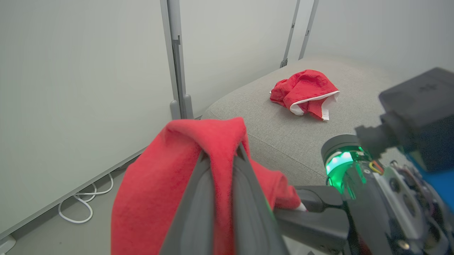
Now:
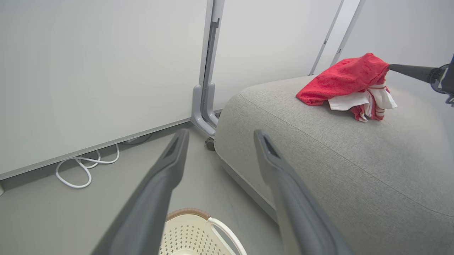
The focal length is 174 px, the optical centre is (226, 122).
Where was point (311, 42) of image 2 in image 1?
[278, 30]
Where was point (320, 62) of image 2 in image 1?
[291, 47]
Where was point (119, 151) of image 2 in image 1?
[112, 179]
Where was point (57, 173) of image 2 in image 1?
[60, 212]
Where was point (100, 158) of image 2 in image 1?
[96, 190]
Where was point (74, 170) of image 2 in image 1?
[75, 206]
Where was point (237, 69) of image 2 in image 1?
[208, 75]
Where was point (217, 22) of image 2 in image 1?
[178, 39]
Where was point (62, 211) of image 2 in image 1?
[73, 246]
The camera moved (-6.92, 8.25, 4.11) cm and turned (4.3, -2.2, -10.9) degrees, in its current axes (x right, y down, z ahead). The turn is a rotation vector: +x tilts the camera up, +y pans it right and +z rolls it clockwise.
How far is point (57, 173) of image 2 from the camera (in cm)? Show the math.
Same point in image 1: (60, 212)
Lens distortion: too large to triangulate
Depth by eye ≈ 54.3 cm
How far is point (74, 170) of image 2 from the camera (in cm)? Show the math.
Same point in image 1: (75, 206)
Lens distortion: too large to triangulate
Depth by eye ≈ 56.6 cm
